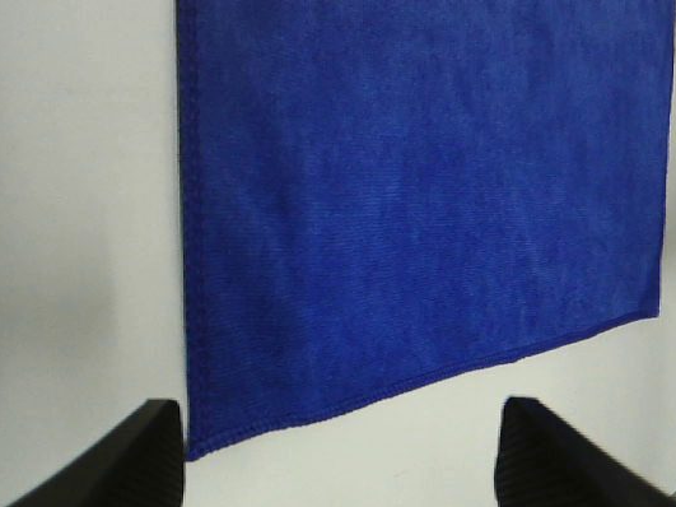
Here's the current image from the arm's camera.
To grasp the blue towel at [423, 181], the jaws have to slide right.
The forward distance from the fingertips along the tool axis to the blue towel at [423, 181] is 11.5 cm.
